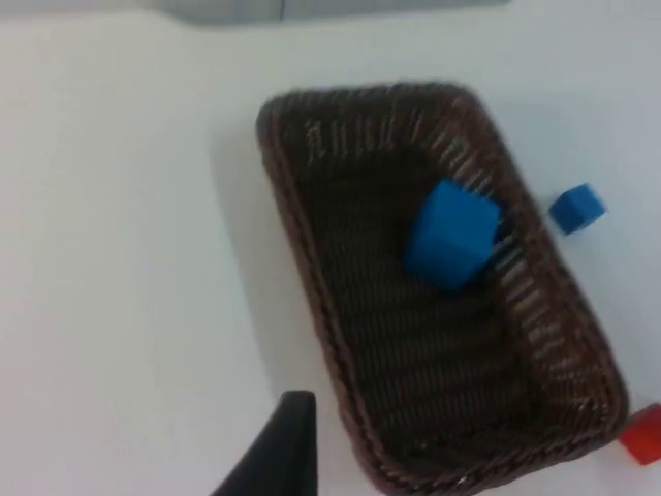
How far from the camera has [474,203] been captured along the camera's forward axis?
0.46 meters

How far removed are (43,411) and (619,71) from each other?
0.65 metres

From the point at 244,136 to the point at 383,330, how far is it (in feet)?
0.67

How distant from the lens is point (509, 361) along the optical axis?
0.47 m

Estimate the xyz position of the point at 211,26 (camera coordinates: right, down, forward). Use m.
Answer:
(-0.114, -0.215, 0.589)

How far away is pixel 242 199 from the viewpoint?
1.637ft

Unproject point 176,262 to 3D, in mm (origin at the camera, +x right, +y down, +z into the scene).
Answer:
(-115, 3, 459)

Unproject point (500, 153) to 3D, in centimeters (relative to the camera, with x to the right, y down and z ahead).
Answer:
(12.9, -8.2, 49.4)

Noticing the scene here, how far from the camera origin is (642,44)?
0.74 metres

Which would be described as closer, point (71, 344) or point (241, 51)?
point (71, 344)

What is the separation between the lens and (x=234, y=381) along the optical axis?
0.42 meters

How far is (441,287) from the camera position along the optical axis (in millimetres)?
480

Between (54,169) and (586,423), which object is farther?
(54,169)

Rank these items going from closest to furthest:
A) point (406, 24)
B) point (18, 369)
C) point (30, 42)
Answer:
point (18, 369) → point (30, 42) → point (406, 24)

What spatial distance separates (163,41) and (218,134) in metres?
0.11

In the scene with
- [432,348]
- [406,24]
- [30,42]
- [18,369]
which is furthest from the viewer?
[406,24]

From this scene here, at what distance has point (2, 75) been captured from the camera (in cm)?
50.4

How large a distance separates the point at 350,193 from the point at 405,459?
21.2 centimetres

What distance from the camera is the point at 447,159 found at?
1.747 ft

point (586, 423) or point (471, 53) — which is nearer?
point (586, 423)

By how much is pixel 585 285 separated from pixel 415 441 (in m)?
0.22

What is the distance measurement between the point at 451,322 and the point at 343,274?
3.49 inches

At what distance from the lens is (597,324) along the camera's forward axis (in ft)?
1.42
